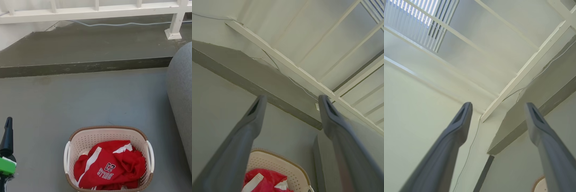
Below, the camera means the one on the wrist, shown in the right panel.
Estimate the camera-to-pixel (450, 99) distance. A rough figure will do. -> 38 inches
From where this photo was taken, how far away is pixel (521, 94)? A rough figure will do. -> 39 inches
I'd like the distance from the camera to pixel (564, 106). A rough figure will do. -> 25 inches
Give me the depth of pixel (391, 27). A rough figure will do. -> 32 inches
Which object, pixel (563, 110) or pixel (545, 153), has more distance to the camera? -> Pixel (563, 110)
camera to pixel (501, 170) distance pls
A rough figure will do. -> 34 inches
